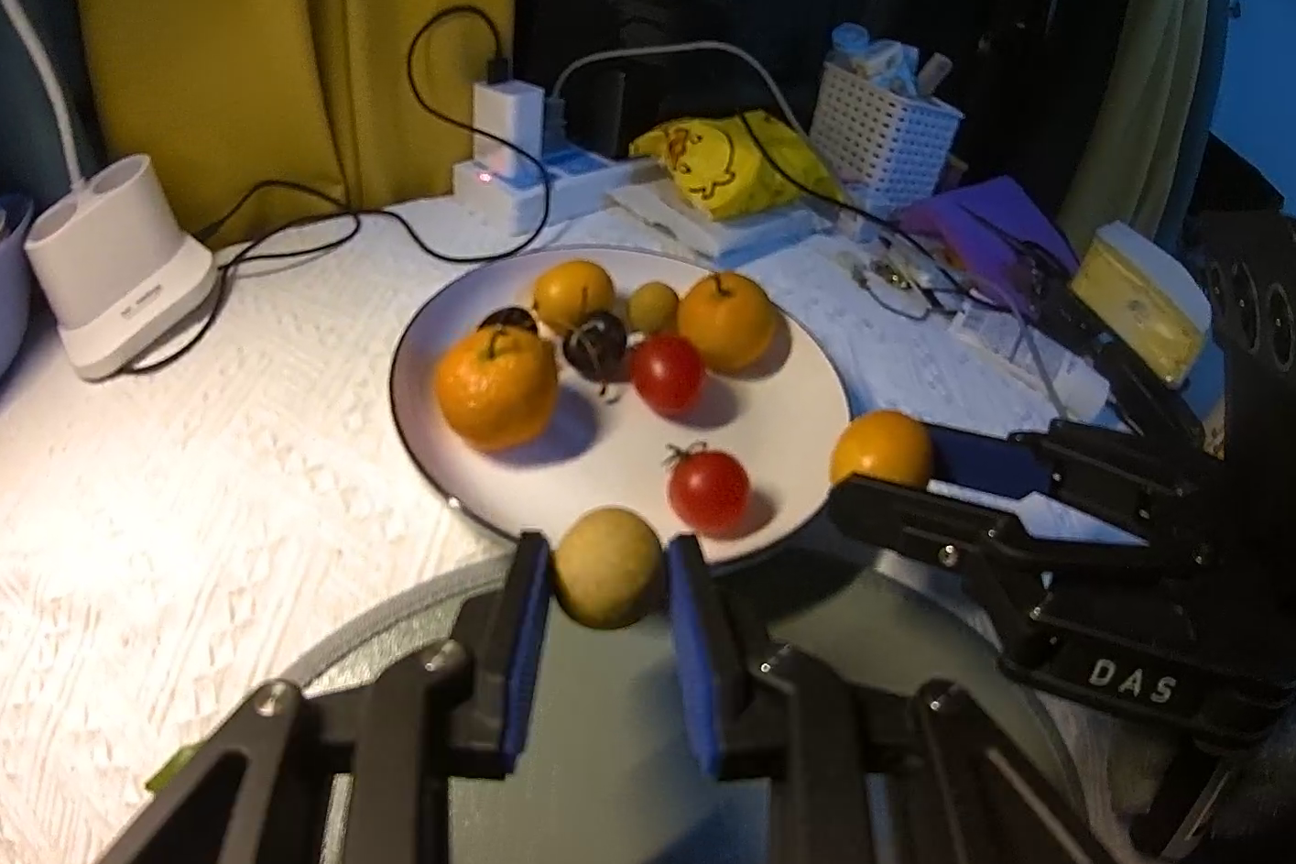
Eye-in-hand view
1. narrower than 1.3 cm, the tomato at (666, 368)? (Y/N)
N
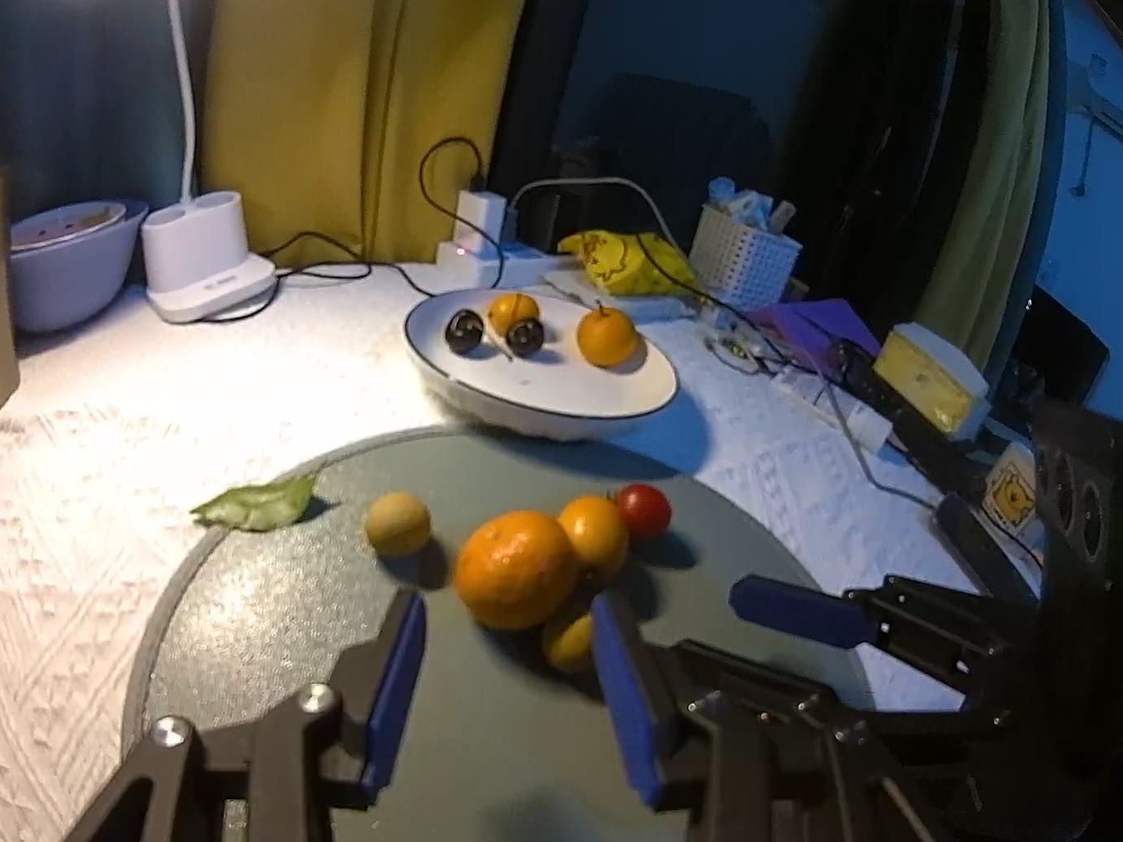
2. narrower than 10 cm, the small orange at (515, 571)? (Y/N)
Y
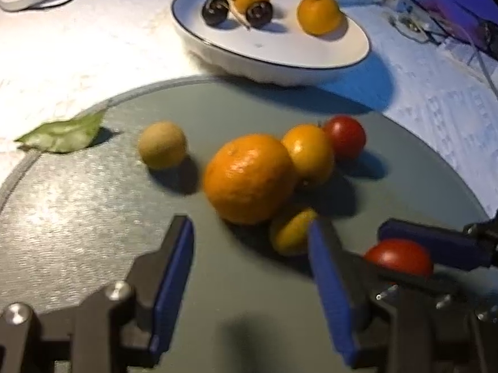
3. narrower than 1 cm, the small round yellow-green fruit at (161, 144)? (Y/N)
N
